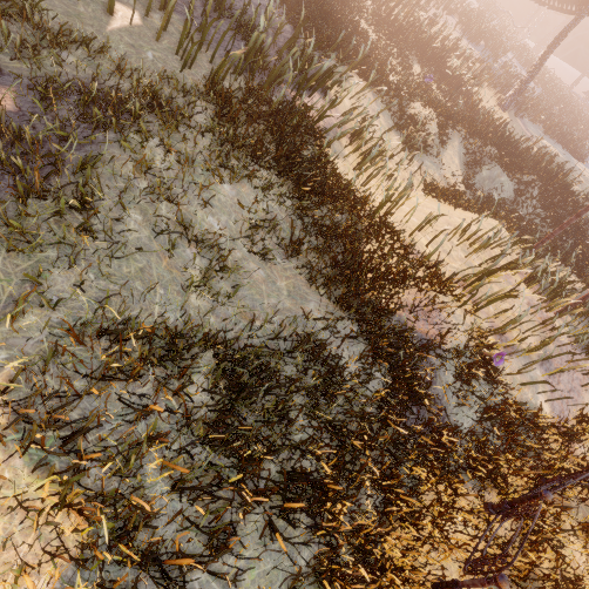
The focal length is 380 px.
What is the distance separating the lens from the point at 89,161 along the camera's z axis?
198 inches

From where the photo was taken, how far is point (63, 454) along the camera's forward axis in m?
2.67

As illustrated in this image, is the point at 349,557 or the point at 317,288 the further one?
the point at 317,288

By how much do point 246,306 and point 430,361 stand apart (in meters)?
3.82

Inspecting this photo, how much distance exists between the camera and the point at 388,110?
52.0ft

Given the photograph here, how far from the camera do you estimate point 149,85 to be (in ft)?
22.5

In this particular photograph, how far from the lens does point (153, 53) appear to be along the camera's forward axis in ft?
24.5

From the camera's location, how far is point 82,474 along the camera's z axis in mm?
2704

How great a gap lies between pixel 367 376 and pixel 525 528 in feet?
14.2

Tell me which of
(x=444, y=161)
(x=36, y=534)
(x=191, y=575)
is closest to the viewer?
(x=36, y=534)

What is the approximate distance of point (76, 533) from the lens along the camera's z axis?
2707 mm

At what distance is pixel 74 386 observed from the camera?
334 centimetres

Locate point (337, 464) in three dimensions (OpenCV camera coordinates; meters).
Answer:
(0.62, 2.53, 5.45)

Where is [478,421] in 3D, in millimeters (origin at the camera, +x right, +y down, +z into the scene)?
(3664, 2595, 7683)

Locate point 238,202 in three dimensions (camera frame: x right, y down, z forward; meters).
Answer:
(-1.00, -1.58, 6.61)

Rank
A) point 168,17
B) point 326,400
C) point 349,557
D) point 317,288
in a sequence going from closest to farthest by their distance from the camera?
point 349,557
point 326,400
point 317,288
point 168,17

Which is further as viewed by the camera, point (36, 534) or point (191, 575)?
point (191, 575)

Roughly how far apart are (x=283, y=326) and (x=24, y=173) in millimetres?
3930

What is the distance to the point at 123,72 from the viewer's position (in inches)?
253

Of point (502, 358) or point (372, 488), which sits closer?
point (372, 488)

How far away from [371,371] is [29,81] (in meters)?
6.80

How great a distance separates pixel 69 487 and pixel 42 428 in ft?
1.79

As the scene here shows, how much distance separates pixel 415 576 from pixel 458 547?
1.24m
